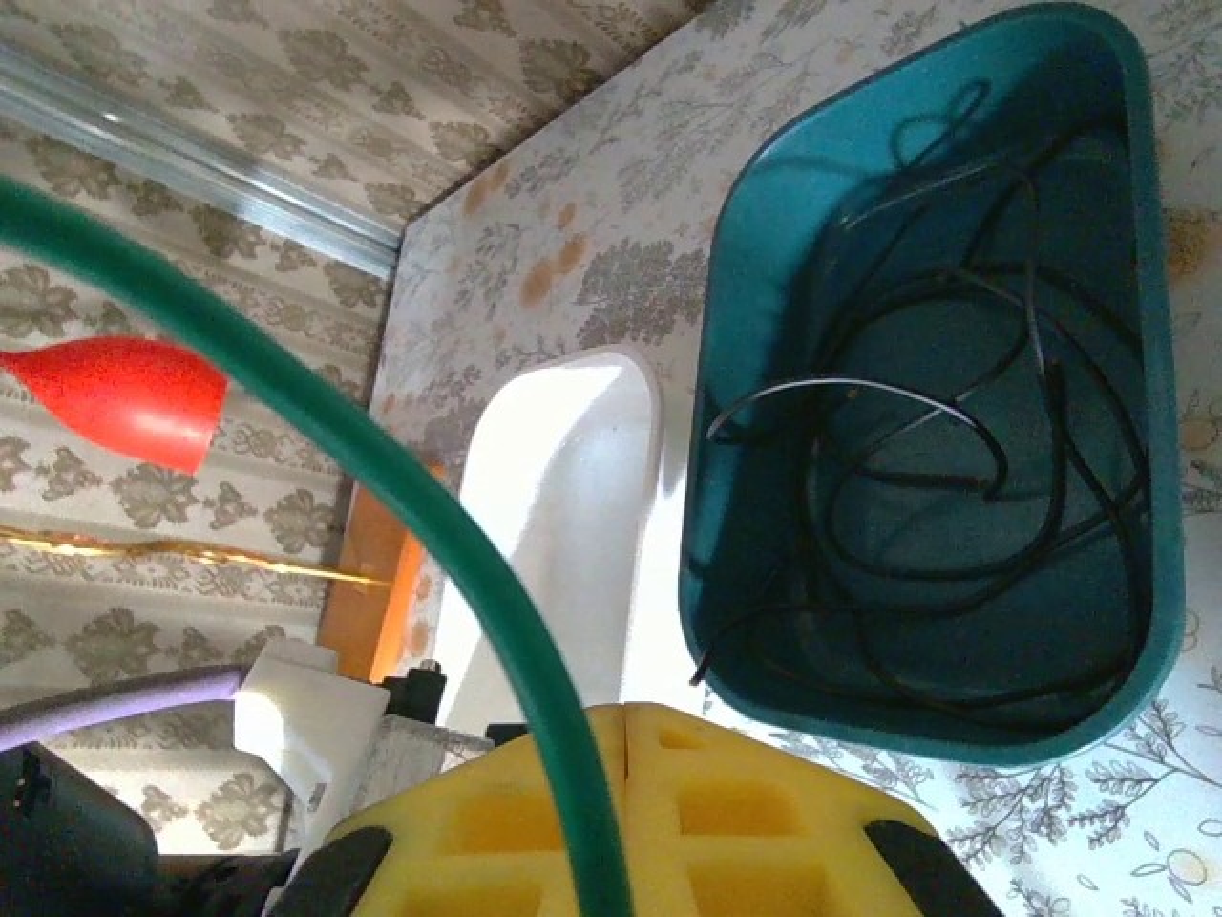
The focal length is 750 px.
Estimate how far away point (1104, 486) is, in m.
0.247
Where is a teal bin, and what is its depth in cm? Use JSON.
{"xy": [802, 251], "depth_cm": 34.9}
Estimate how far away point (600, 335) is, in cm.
49.1
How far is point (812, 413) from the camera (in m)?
0.340
